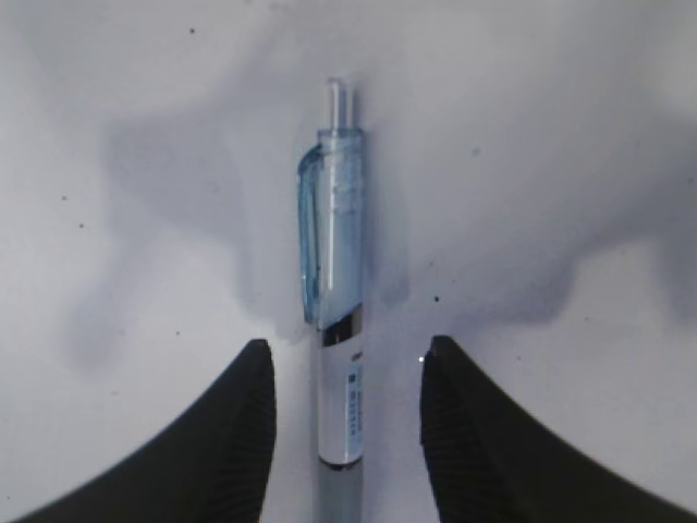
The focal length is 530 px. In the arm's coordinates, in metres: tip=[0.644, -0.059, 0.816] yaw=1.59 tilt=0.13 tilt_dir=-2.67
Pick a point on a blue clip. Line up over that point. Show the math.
Blue clip: at (307, 240)
Where the gripper would land: (347, 334)
Error right in the picture: about -0.010 m
Error up in the picture: about 0.022 m
Picture right, in the arm's axes = (cos(yaw), sin(yaw)) = (cos(1.59), sin(1.59)) = (-0.019, 1.000)
Picture up, in the arm's axes = (-sin(yaw), cos(yaw)) = (-1.000, -0.019)
Move = error right * picture right + error up * picture up = -0.010 * (-0.019, 1.000) + 0.022 * (-1.000, -0.019) = (-0.022, -0.010) m
Goal = tip + move = (0.644, -0.059) + (-0.022, -0.010) = (0.622, -0.069) m
Length of the move = sqrt((-0.022)^2 + (-0.010)^2) = 0.024 m
Lined up already (within 0.02 m)? 0.024 >= 0.02, so no
